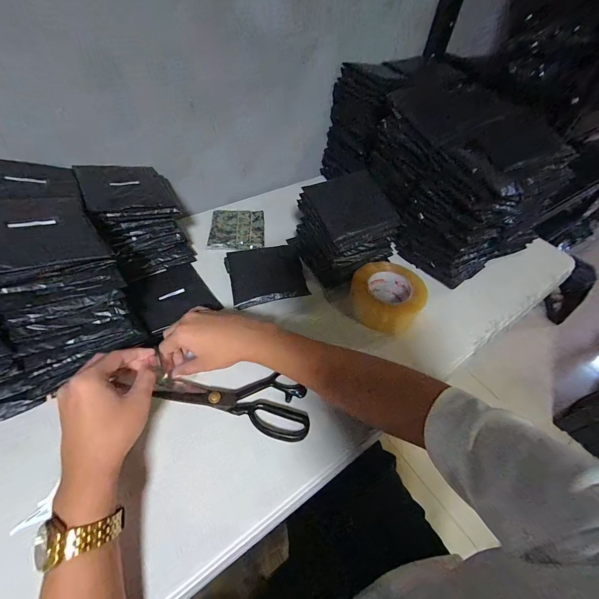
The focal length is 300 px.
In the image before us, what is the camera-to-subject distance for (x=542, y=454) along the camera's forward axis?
0.261 meters

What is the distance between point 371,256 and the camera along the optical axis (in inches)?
21.71

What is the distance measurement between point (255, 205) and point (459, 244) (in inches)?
19.96

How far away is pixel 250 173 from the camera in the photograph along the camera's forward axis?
0.741 metres

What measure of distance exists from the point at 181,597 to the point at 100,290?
1.175 feet

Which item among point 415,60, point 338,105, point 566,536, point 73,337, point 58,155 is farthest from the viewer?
point 415,60

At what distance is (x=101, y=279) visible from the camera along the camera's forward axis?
15.37 inches

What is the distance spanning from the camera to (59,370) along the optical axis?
391mm

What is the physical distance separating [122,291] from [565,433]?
1.571 meters

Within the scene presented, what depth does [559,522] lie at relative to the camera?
0.745 ft

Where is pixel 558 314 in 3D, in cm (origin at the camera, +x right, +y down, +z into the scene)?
(147.6, 8.6, 170.3)

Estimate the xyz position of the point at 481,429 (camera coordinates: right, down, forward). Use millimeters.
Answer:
(181, 130, 298)

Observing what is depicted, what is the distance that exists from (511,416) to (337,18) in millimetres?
843

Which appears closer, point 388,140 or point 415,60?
point 388,140

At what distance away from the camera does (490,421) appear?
299mm

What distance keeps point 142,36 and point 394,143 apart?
484 mm

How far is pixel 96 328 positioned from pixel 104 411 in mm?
155

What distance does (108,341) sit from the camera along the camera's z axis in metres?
0.417

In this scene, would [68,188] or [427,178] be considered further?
[427,178]

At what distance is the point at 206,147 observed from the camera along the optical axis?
63.9 centimetres

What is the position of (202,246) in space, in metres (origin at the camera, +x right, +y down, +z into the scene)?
(-0.204, -0.112, 0.631)

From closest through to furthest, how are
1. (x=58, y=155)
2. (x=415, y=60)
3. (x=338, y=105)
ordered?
(x=58, y=155) < (x=338, y=105) < (x=415, y=60)

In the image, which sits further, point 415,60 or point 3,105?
point 415,60
